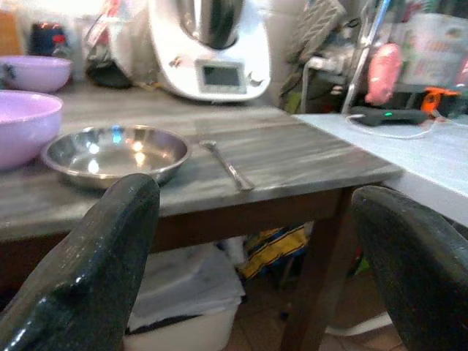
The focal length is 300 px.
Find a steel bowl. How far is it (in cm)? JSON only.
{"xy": [112, 153], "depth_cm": 35.9}
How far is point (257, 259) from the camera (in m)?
0.898
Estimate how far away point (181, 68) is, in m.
0.650
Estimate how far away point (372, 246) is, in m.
0.088
